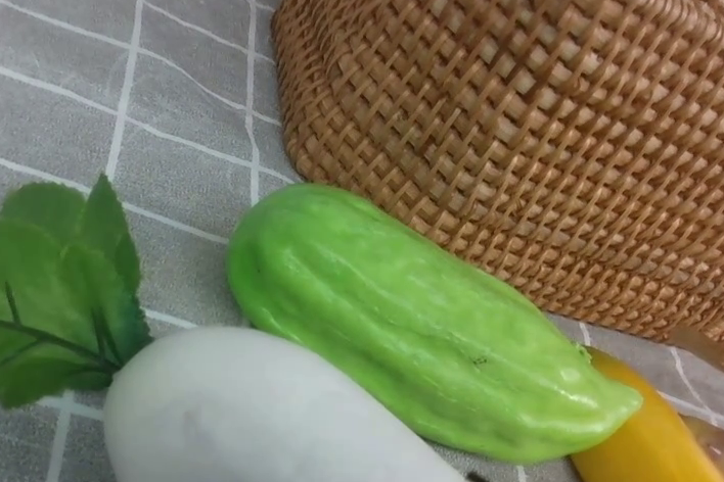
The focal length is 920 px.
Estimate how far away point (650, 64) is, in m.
0.277
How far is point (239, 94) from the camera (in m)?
0.371
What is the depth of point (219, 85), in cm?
36.7
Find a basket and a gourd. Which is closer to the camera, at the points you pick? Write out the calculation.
Basket: pixel (577, 102), depth ≈ 28.9 cm
Gourd: pixel (346, 284), depth ≈ 26.1 cm
Comparison: 26.1 < 28.9
Closer: gourd
